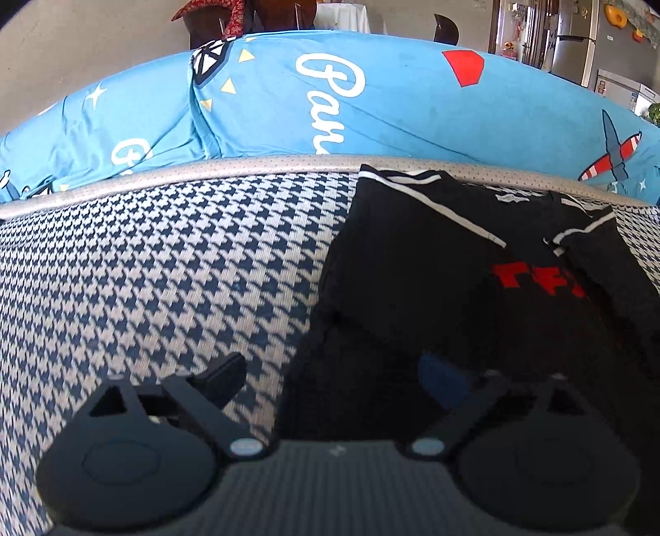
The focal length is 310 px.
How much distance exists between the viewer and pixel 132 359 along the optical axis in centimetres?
18.4

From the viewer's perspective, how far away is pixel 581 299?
0.208 m

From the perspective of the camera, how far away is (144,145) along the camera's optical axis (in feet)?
1.100

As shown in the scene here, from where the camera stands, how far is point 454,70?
11.61 inches

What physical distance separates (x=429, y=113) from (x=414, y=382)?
317mm

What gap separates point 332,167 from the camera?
1.107 ft

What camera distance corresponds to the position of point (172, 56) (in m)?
0.289

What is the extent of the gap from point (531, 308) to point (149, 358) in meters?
0.288

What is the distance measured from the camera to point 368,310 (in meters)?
0.203

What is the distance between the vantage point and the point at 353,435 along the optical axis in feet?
0.505

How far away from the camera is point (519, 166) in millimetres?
350

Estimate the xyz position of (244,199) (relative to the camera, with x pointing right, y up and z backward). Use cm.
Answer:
(-9.7, 8.9, -30.2)

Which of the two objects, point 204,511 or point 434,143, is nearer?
point 204,511

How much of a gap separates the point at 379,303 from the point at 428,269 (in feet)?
0.172

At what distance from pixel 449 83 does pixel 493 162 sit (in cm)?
12.2

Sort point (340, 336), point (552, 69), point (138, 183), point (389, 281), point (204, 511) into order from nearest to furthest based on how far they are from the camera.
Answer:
point (204, 511) → point (340, 336) → point (389, 281) → point (138, 183) → point (552, 69)

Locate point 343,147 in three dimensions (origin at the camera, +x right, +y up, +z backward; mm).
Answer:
(8, 168, -353)

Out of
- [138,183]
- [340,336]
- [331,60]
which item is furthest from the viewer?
[138,183]

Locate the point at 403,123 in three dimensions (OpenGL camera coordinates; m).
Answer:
(0.081, 0.197, -0.333)

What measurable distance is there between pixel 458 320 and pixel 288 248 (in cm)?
14.5

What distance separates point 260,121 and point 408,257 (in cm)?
25.1

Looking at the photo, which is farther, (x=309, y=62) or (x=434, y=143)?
(x=434, y=143)

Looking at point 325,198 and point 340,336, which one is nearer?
point 340,336
